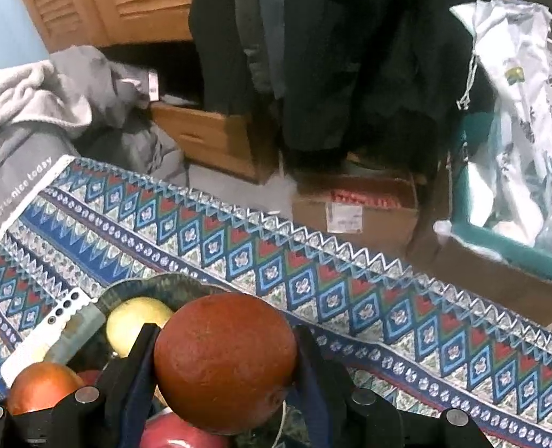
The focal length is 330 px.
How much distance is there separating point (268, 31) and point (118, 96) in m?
0.455

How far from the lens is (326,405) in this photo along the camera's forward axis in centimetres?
7.6

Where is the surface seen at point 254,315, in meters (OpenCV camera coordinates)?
(-0.006, 0.029, 0.102)

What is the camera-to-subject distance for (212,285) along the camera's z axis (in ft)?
1.142

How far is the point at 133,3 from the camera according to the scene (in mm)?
577

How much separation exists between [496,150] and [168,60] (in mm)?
884

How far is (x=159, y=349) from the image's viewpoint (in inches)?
3.78

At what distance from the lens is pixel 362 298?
31.1 cm

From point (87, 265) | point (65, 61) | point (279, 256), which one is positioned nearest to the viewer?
point (279, 256)

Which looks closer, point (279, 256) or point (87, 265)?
point (279, 256)

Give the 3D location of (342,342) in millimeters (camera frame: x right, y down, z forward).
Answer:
(64, 108, 287)

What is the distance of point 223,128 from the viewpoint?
78.8cm

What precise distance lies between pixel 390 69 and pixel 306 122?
171 mm

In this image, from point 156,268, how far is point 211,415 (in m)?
0.304

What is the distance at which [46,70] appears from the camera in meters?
0.457

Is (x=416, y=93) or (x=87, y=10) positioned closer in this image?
(x=416, y=93)

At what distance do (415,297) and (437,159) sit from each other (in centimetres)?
38.2

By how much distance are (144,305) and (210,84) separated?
17.56 inches

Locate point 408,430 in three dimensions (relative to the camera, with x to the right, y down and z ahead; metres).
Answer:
(0.037, 0.052, 0.069)

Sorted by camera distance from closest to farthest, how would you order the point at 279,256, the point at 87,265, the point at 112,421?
1. the point at 112,421
2. the point at 279,256
3. the point at 87,265

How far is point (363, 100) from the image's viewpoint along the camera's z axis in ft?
1.749

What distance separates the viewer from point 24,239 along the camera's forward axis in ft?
1.276

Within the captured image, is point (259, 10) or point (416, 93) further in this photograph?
point (416, 93)
